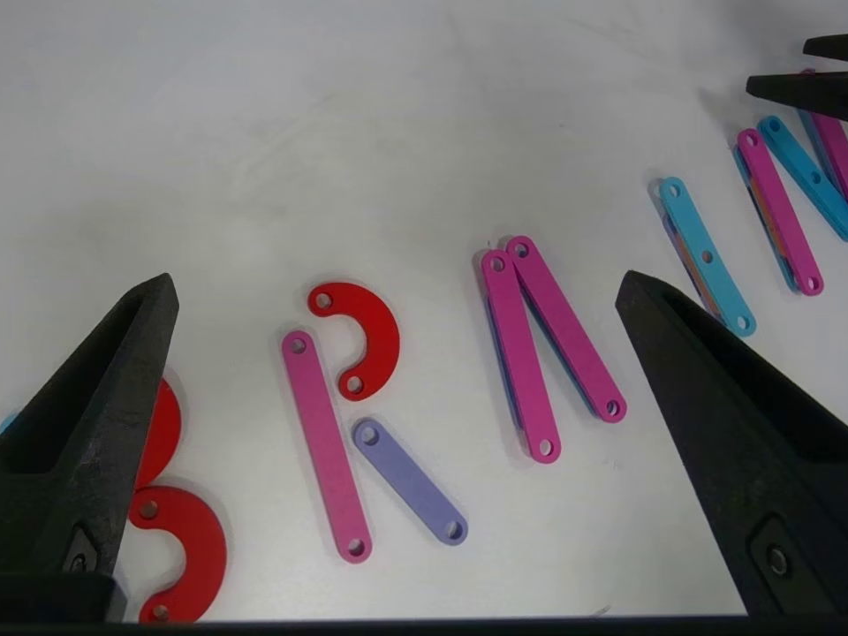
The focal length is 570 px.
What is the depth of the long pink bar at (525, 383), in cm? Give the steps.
True size ≈ 13.0 cm
Edge pixels: (491, 251), (547, 463)
Apparent size = √((547 − 491)² + (463 − 251)²) = 219 px
Distance = focal length × true size / apparent size = 570 × 13.0 / 219 = 33.8 cm
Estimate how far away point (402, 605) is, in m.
0.310
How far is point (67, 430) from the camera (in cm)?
8.3
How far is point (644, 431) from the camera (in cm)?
36.3
